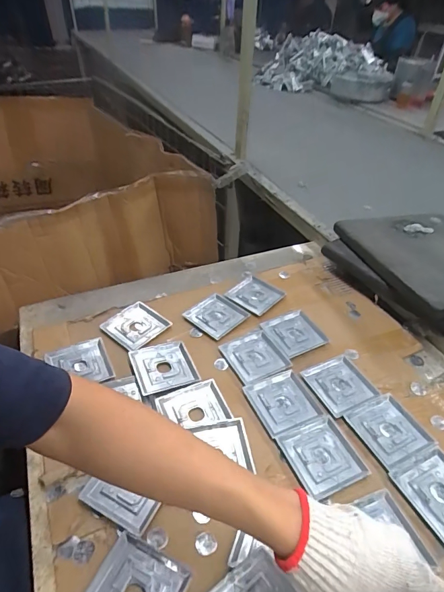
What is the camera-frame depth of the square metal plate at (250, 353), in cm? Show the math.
Edge pixels: (219, 347), (291, 366)
Actual size across the line of sight ≈ 12.2 cm
Apparent size = √((291 - 219)² + (366 - 347)²) = 74 px
Focal length ≈ 380 px
Depth = focal length · actual size / apparent size = 380 · 12.2 / 74 = 62.6 cm
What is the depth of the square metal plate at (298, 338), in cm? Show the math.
Edge pixels: (260, 324), (327, 342)
Actual size across the line of sight ≈ 12.3 cm
Apparent size = √((327 - 260)² + (342 - 324)²) = 69 px
Depth = focal length · actual size / apparent size = 380 · 12.3 / 69 = 67.7 cm
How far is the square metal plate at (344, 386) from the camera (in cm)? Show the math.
Edge pixels: (300, 373), (378, 394)
Actual size across the line of sight ≈ 12.5 cm
Apparent size = √((378 - 300)² + (394 - 373)²) = 81 px
Depth = focal length · actual size / apparent size = 380 · 12.5 / 81 = 58.6 cm
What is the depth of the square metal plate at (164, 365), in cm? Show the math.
Edge pixels: (135, 376), (191, 359)
Actual size across the line of sight ≈ 9.3 cm
Apparent size = √((191 - 135)² + (376 - 359)²) = 59 px
Depth = focal length · actual size / apparent size = 380 · 9.3 / 59 = 59.9 cm
